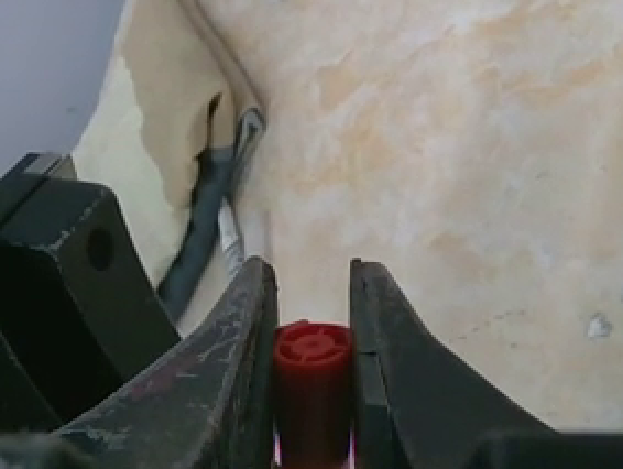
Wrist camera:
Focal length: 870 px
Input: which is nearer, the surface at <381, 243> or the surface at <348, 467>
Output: the surface at <348, 467>
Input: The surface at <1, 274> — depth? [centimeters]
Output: 14.6 cm
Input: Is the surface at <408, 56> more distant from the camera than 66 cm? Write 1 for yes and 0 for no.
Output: 0
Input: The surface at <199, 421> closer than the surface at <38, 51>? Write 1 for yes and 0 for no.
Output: 1
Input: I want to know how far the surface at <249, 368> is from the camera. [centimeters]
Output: 10.5 cm
